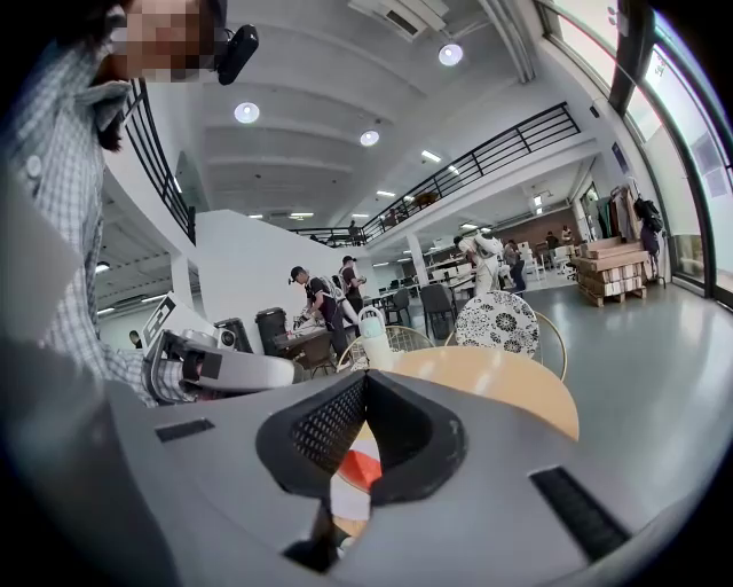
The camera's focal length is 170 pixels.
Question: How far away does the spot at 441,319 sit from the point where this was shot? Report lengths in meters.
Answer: 2.51 m

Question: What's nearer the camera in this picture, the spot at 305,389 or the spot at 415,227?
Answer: The spot at 305,389

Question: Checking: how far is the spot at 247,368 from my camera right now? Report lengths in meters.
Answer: 0.11 m

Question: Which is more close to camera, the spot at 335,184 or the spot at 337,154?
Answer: The spot at 337,154

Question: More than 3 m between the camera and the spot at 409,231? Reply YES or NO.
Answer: YES

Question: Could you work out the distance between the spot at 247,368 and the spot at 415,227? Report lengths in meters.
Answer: 5.03 m

